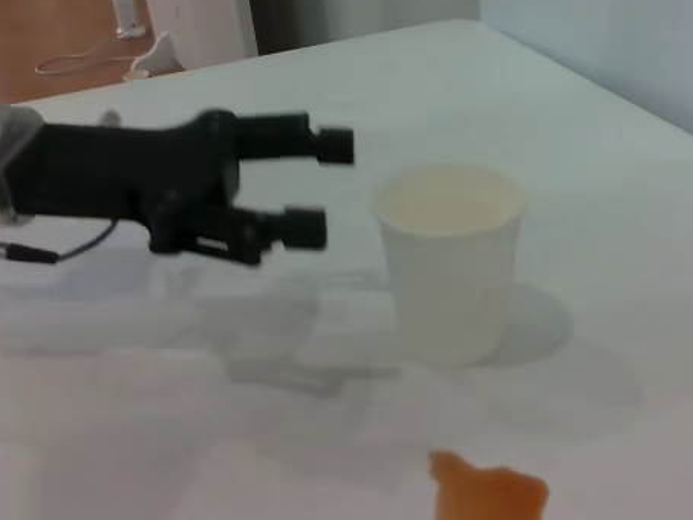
The width across the cup works out to 61 millimetres.
The longest visible dimension of the cup is 100 millimetres.
The cup sits 413 millimetres from the camera.
The distance from the stains at pixel (490, 493) to the cup at pixel (448, 262) is 97 millimetres.
